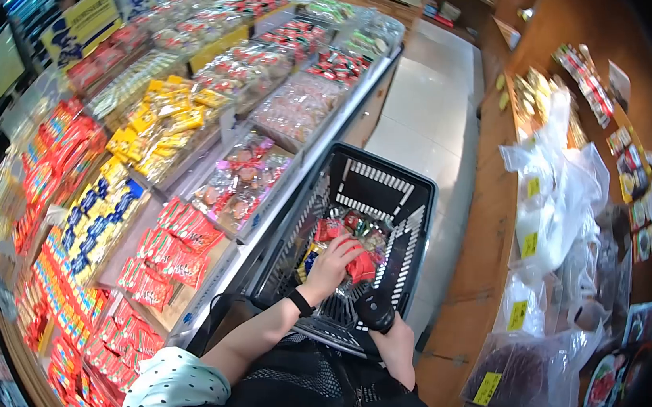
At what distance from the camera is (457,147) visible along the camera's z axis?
196.4cm

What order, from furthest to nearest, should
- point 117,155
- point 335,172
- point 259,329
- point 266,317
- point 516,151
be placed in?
point 516,151 > point 335,172 > point 117,155 > point 266,317 > point 259,329

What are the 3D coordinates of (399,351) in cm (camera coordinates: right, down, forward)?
(12.2, 23.8, 32.8)

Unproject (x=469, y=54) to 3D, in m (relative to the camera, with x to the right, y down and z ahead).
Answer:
(2.682, -2.690, 3.244)

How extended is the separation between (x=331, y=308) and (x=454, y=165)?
5.688 ft

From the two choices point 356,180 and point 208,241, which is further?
point 356,180

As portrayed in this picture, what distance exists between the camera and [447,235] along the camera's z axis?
1.518 meters

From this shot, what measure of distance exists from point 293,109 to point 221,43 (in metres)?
0.351

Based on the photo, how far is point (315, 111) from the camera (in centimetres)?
72.2

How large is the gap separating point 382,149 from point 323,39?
0.984 m

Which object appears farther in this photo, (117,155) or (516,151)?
(516,151)

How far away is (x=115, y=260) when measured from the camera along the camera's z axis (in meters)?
0.396

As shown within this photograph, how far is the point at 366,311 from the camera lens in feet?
1.299

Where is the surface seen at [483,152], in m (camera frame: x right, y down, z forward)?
(1.350, -0.427, 1.735)

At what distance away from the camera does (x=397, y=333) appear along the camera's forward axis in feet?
1.165

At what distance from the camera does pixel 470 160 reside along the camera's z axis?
188.6 cm

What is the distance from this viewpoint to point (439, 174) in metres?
1.811

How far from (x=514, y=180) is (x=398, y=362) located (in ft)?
3.914

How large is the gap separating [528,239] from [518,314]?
0.985 ft

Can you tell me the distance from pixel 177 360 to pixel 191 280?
0.331 meters

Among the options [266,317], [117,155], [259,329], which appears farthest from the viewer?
[117,155]

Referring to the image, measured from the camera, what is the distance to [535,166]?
80.0 centimetres
